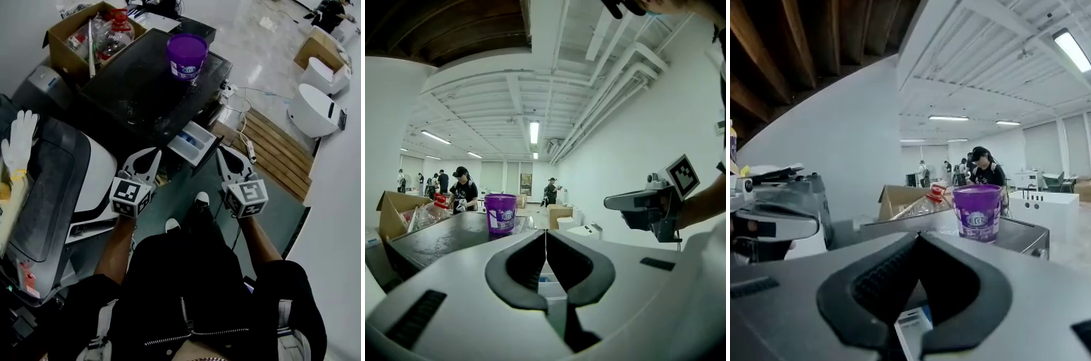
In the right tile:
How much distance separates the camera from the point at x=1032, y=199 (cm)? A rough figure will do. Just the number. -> 256
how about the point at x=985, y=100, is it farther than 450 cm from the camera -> No
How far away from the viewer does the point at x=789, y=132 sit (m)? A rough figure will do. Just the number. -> 1.34
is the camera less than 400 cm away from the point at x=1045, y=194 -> Yes
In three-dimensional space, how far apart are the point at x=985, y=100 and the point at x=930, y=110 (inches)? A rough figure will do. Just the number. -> 57
